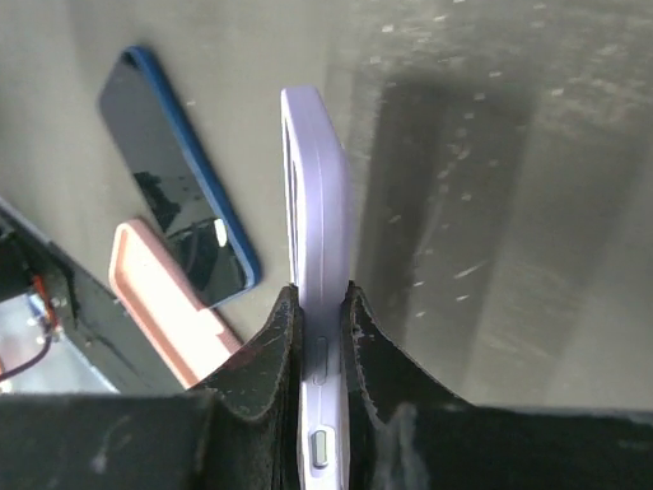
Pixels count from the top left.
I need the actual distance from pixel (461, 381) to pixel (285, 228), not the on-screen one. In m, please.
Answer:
0.106m.
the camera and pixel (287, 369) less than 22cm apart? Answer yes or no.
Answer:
Yes.
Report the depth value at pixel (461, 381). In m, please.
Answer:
0.202m.
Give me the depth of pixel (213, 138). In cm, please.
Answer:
25.8cm.
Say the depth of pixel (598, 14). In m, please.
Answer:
0.127m.
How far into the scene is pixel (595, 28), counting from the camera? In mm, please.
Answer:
129mm.
